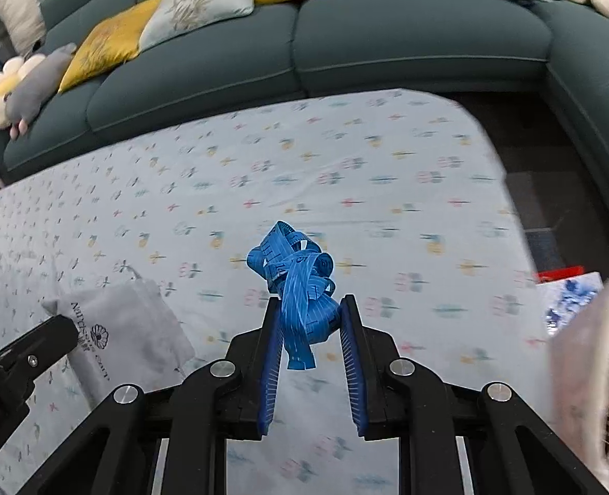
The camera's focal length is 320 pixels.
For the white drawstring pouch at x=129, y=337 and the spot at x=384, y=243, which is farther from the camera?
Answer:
The spot at x=384, y=243
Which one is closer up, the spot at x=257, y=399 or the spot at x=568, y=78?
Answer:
The spot at x=257, y=399
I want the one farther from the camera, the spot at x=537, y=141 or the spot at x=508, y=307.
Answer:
The spot at x=537, y=141
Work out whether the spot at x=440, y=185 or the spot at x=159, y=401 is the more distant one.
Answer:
The spot at x=440, y=185
